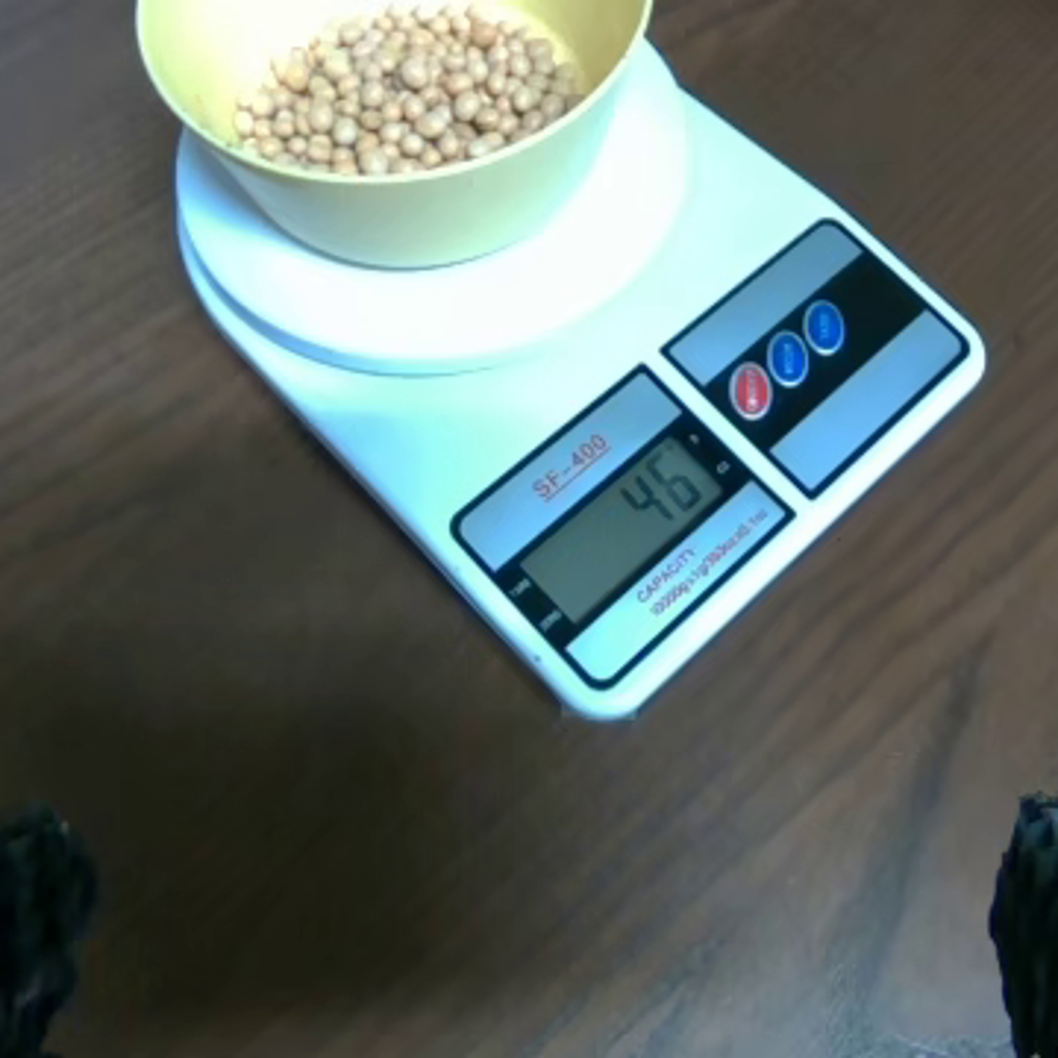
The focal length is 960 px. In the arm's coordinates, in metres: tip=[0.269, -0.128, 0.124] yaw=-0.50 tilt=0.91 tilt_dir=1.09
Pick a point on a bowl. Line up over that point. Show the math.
Bowl: pixel (430, 218)
Where the gripper would land: (560, 939)
Offset right in the picture ~ -0.028 m
Offset up in the picture ~ 0.144 m
Picture right, in the arm's axes = (cos(yaw), sin(yaw)) = (cos(-0.50), sin(-0.50)) = (0.878, -0.479)
Picture up, in the arm's axes = (-sin(yaw), cos(yaw)) = (0.479, 0.878)
Move = offset right * picture right + offset up * picture up = -0.028 * (0.878, -0.479) + 0.144 * (0.479, 0.878) = (0.044, 0.140) m
Goal = tip + move = (0.269, -0.128) + (0.044, 0.140) = (0.313, 0.012) m
Distance to move = sqrt(0.044**2 + 0.140**2) = 0.147 m
Lined up before the move (within 0.02 m)? 0.147 >= 0.02, so no
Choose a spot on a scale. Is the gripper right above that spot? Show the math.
Scale: pixel (624, 398)
Where the gripper would land: (560, 939)
Offset right in the picture ~ 0.016 m
Offset up in the picture ~ 0.126 m
Picture right, in the arm's axes = (cos(yaw), sin(yaw)) = (cos(-0.50), sin(-0.50)) = (0.878, -0.479)
Picture up, in the arm's axes = (-sin(yaw), cos(yaw)) = (0.479, 0.878)
Move = offset right * picture right + offset up * picture up = 0.016 * (0.878, -0.479) + 0.126 * (0.479, 0.878) = (0.074, 0.103) m
Goal = tip + move = (0.269, -0.128) + (0.074, 0.103) = (0.343, -0.025) m
Distance to move = sqrt(0.074**2 + 0.103**2) = 0.127 m
Lined up (within 0.02 m)? 0.127 >= 0.02, so no
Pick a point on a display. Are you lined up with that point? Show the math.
Display: pixel (656, 498)
Where the gripper would land: (560, 939)
Offset right in the picture ~ 0.024 m
Offset up in the picture ~ 0.100 m
Picture right, in the arm's axes = (cos(yaw), sin(yaw)) = (cos(-0.50), sin(-0.50)) = (0.878, -0.479)
Picture up, in the arm's axes = (-sin(yaw), cos(yaw)) = (0.479, 0.878)
Move = offset right * picture right + offset up * picture up = 0.024 * (0.878, -0.479) + 0.100 * (0.479, 0.878) = (0.069, 0.076) m
Goal = tip + move = (0.269, -0.128) + (0.069, 0.076) = (0.338, -0.052) m
Distance to move = sqrt(0.069**2 + 0.076**2) = 0.103 m
Lined up (within 0.02 m)? 0.103 >= 0.02, so no
